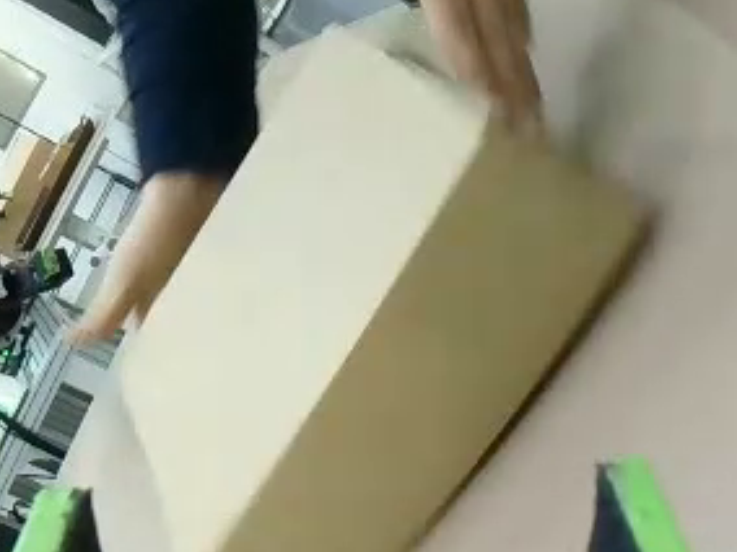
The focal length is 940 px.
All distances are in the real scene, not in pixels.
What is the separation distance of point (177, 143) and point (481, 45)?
30.0 cm

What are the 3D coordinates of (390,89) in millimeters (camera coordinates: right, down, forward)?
(11, -90, 446)

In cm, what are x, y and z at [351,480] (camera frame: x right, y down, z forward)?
(-0.7, 8.8, 39.9)

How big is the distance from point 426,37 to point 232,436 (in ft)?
0.892

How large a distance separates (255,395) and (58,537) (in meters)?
0.305

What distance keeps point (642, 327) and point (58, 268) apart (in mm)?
561

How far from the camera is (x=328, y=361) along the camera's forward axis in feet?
1.262

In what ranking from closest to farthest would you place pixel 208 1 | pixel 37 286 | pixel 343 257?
1. pixel 343 257
2. pixel 208 1
3. pixel 37 286

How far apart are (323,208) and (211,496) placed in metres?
0.147

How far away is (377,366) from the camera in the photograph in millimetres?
381

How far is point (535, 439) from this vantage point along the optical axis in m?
0.393

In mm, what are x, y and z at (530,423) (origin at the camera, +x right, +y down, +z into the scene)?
(70, 64, 399)

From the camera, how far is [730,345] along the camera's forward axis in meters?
0.323

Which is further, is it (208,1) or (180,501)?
(208,1)

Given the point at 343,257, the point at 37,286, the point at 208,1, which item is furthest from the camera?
the point at 37,286

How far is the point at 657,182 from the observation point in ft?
1.306

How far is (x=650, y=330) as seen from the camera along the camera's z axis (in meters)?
0.363

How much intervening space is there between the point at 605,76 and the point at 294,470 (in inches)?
9.99

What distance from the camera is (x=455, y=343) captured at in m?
0.387

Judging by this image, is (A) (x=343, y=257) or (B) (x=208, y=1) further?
(B) (x=208, y=1)

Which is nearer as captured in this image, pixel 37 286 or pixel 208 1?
pixel 208 1

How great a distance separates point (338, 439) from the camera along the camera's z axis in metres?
0.389

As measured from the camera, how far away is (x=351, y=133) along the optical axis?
0.464 metres
